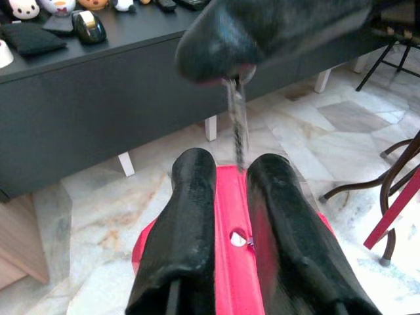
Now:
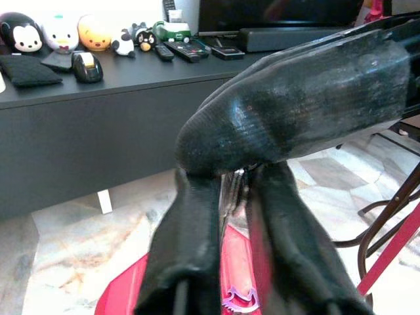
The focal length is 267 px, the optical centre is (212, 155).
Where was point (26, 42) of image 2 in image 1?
[23, 8]
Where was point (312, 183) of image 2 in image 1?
[331, 129]
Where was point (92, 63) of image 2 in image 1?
[93, 23]
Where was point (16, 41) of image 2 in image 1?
[13, 8]
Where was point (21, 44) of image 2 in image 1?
[19, 11]
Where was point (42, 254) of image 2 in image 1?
[78, 217]
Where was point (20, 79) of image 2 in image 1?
[25, 47]
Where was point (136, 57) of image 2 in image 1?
[136, 11]
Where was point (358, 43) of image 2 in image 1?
out of view
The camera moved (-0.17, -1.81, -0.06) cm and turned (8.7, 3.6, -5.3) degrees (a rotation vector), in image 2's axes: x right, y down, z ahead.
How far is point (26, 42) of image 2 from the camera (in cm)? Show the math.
Match in image 1: (23, 8)
Lens distortion: small
Corrected for the turn = (23, 8) rotated by (-8.7, -3.6, 5.3) degrees = (24, 35)
Shift in y = 35 - 42 = -7 px, too small to triangulate
Estimated depth ≈ 72.9 cm
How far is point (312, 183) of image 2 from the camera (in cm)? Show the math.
Match in image 1: (331, 129)
Lens distortion: small
Corrected for the turn = (331, 129) rotated by (-8.7, -3.6, 5.3) degrees = (311, 180)
Shift in y = 180 - 183 = -3 px, too small to triangulate
Estimated depth ≈ 136.4 cm
